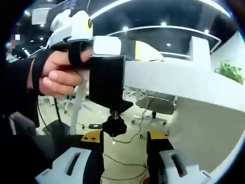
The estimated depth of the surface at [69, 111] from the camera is 1.226 m.
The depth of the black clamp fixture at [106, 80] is 0.082 m.
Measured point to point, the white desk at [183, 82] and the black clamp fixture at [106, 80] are 0.072 m apart.
